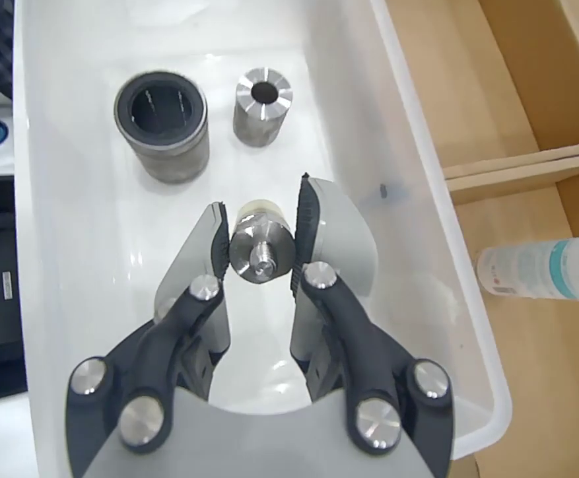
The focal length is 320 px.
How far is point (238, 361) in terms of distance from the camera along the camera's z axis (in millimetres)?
229

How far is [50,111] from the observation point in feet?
0.498

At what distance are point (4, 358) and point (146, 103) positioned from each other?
0.543 m

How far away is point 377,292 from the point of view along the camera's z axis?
23.6 centimetres

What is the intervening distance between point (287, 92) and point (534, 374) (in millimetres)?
301

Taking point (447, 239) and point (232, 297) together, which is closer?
point (447, 239)

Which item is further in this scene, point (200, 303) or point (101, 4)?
point (101, 4)

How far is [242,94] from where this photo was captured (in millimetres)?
197

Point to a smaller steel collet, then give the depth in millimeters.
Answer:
(263, 107), 198 millimeters

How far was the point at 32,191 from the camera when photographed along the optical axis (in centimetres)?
12.8

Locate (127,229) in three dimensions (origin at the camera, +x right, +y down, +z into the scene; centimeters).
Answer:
(-11.7, -0.7, 21.9)

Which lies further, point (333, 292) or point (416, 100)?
point (416, 100)

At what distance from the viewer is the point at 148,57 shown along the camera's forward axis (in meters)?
0.230

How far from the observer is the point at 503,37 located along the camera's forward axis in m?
0.298

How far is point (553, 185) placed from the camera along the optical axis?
29.5 centimetres

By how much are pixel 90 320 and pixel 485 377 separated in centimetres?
21.4

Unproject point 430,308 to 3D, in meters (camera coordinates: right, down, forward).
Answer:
(0.078, 0.039, 0.185)

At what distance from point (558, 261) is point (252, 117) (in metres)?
0.215

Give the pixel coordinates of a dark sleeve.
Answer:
(162, 127)
